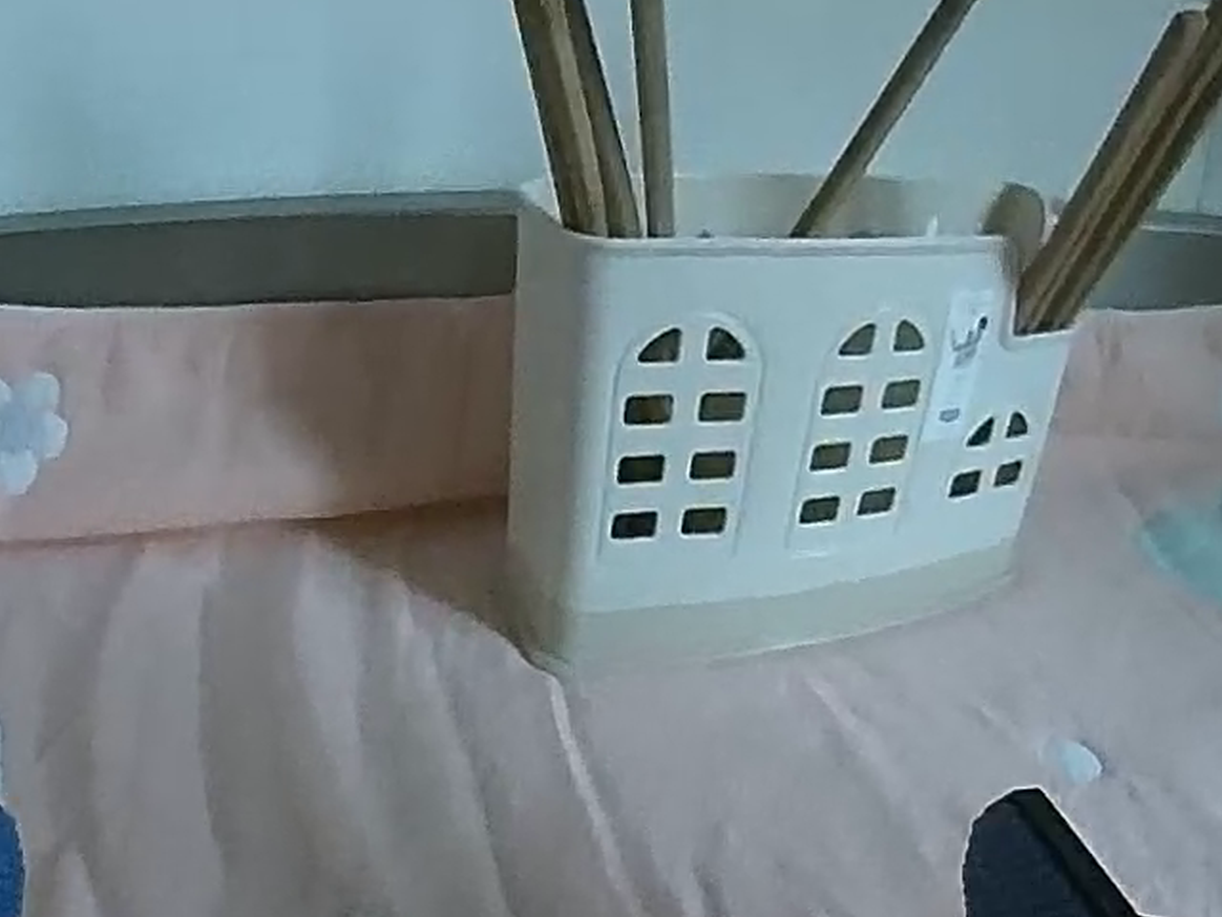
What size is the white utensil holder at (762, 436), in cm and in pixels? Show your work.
Actual size ≈ 15.7 cm
Edge pixels: (788, 176), (788, 644)
Apparent size = 644 − 176 = 468 px
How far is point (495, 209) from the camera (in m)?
0.435
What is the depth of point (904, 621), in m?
0.398
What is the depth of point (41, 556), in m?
0.412
